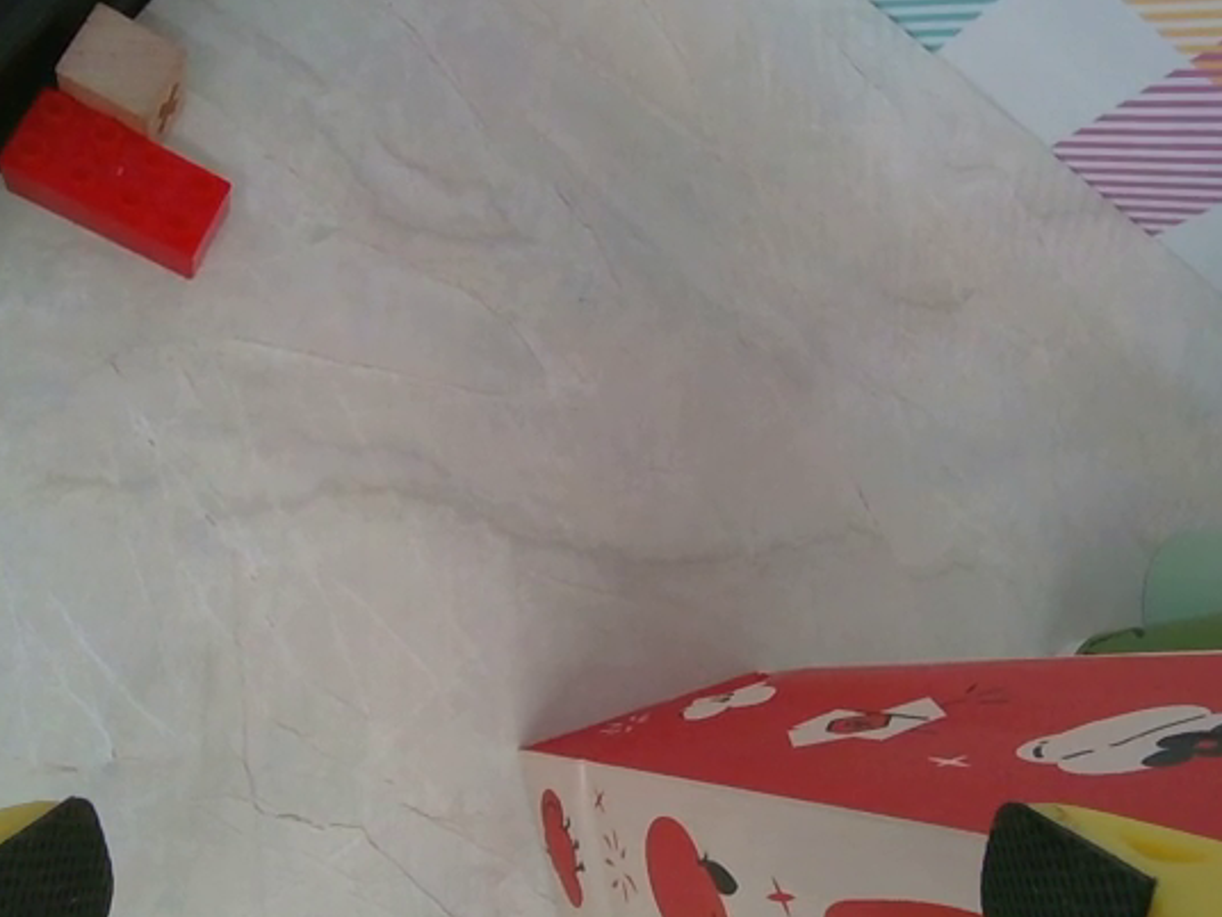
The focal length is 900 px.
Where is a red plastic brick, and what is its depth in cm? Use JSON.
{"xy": [78, 163], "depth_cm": 28.6}
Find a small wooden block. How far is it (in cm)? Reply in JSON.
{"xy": [119, 67], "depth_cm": 28.6}
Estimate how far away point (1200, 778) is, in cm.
14.5
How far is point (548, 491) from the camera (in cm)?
35.0
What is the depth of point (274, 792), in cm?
29.5
